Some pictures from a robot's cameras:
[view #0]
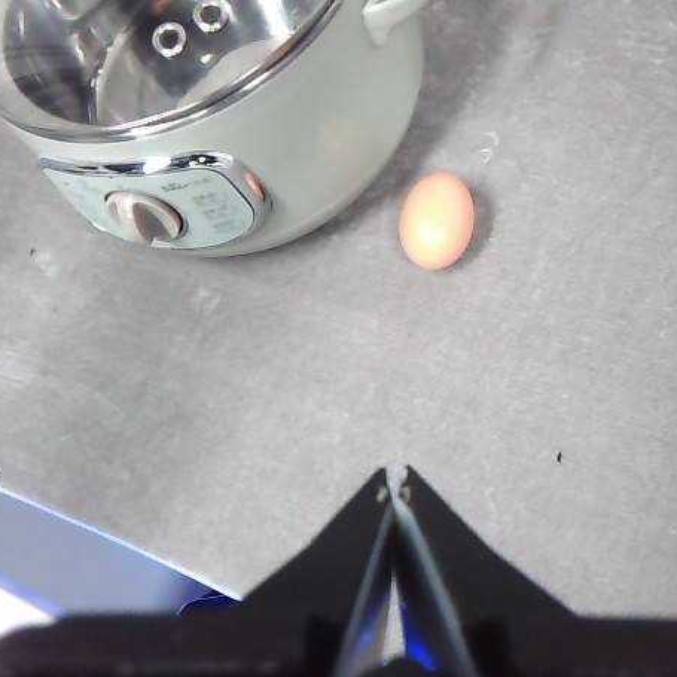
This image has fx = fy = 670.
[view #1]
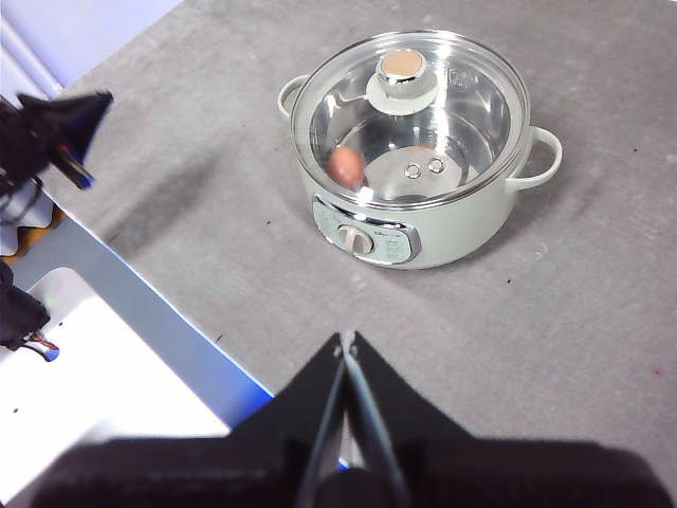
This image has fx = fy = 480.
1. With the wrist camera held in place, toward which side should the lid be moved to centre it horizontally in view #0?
right
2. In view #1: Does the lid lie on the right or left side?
right
